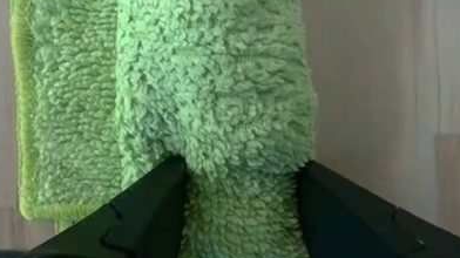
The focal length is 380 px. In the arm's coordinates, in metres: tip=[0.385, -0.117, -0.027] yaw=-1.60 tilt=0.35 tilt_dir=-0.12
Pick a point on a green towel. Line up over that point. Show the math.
Green towel: pixel (215, 51)
Where the gripper would land: (247, 178)
Gap right in the picture ≈ -0.010 m
Gap up in the picture ≈ 0.034 m
Picture right, in the arm's axes = (cos(yaw), sin(yaw)) = (cos(-1.60), sin(-1.60)) = (-0.029, -1.000)
Picture up, in the arm's axes = (-sin(yaw), cos(yaw)) = (1.000, -0.029)
Move = gap right × picture right + gap up × picture up = -0.010 × (-0.029, -1.000) + 0.034 × (1.000, -0.029) = (0.034, 0.009) m
New position = tip + move = (0.385, -0.117) + (0.034, 0.009) = (0.419, -0.108) m
Length of the move = √(0.034² + 0.009²) = 0.035 m
Lined up before the move (within 0.02 m)? 0.035 ≥ 0.02, so no
